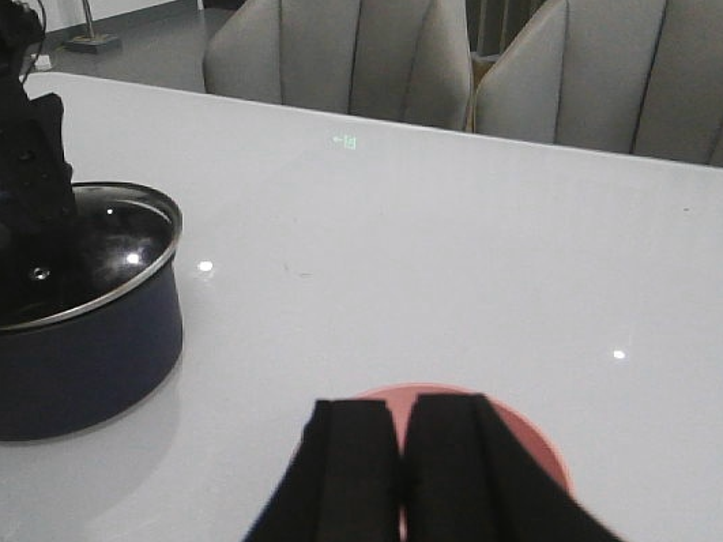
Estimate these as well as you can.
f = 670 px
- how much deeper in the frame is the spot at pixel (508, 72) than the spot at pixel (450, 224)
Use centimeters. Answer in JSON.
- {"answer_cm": 37.1}
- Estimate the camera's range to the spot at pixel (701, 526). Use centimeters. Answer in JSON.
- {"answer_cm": 36.3}
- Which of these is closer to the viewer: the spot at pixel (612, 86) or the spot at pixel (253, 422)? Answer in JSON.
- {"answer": "spot at pixel (253, 422)"}
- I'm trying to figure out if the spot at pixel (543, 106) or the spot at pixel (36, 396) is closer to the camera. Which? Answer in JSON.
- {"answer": "spot at pixel (36, 396)"}
